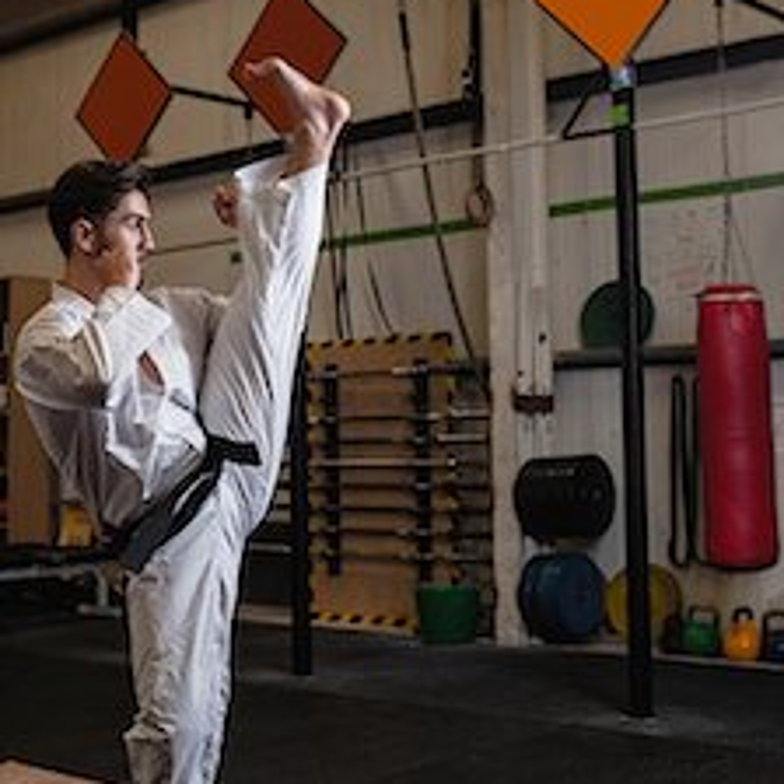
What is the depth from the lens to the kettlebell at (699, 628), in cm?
514.5
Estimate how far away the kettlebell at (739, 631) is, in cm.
503.1
